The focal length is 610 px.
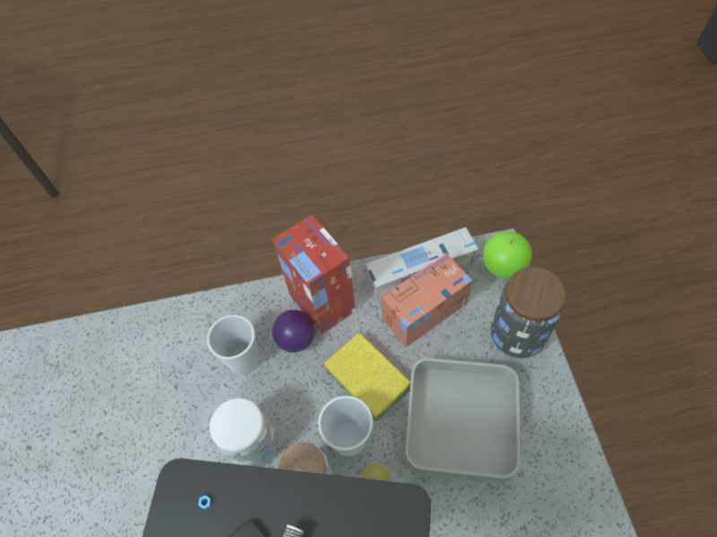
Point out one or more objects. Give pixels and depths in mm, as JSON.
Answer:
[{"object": "ball", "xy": [293, 331], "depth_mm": 919}, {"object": "jar", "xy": [528, 311], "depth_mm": 828}, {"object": "box", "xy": [418, 259], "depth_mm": 997}, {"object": "cup", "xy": [345, 425], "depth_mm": 905}]

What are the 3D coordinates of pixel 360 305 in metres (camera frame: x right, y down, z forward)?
(0.003, 0.060, 1.006)

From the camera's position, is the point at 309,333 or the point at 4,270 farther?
the point at 4,270

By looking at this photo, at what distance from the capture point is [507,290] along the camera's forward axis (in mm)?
847

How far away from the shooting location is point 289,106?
2.056 m

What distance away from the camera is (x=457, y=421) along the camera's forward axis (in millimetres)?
901

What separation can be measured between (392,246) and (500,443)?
94.4cm

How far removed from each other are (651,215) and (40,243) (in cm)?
180.0

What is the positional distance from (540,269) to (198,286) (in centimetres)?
112.1

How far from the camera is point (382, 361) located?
3.044 ft

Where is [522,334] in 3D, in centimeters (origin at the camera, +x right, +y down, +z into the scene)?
(23.2, 9.3, 86.8)

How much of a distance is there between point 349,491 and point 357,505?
0.014 m

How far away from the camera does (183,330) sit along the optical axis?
998 millimetres

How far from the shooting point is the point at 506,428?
89.2cm

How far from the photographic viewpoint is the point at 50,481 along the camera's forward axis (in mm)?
888

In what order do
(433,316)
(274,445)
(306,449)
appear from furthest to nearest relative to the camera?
(433,316) → (274,445) → (306,449)

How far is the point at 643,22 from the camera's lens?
85.79 inches

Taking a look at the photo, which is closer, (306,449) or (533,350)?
(306,449)
